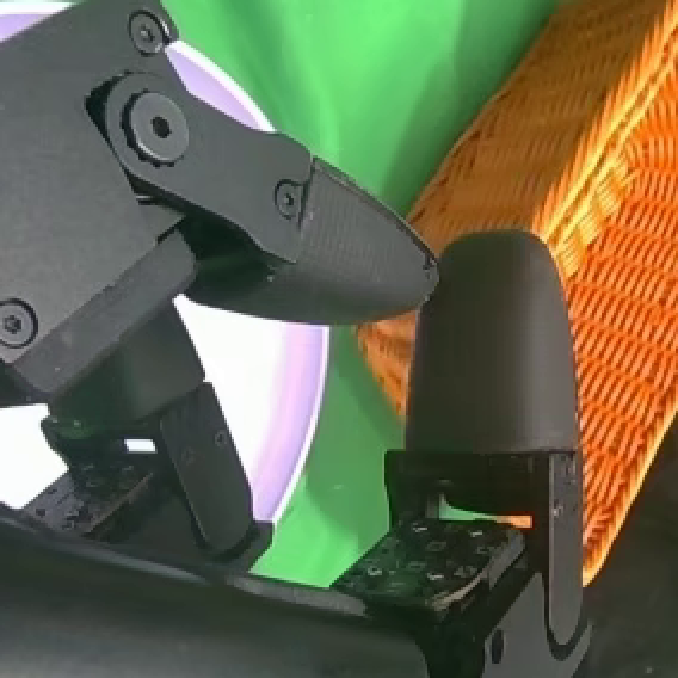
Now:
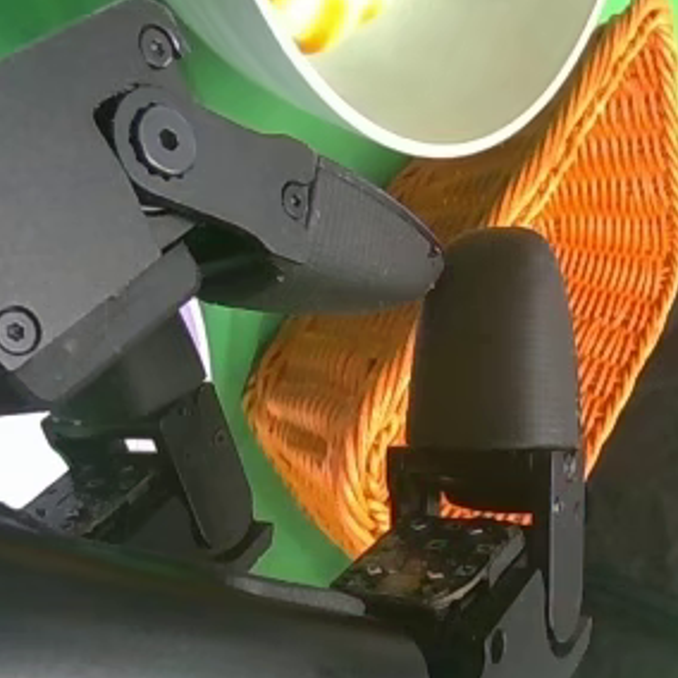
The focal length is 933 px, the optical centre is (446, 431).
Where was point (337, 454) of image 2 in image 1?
hidden
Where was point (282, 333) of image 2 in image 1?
hidden
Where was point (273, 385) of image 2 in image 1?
hidden
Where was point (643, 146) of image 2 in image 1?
out of view
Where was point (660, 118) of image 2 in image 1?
out of view
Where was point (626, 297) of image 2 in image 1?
out of view
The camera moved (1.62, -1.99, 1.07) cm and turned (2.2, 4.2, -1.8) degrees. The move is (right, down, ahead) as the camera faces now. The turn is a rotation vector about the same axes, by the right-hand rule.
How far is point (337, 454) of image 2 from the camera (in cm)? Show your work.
In image 1: hidden, so can't triangulate
Depth by eye ≈ 30.9 cm
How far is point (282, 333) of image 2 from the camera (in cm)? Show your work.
In image 1: hidden, so can't triangulate
Depth by eye ≈ 36.8 cm
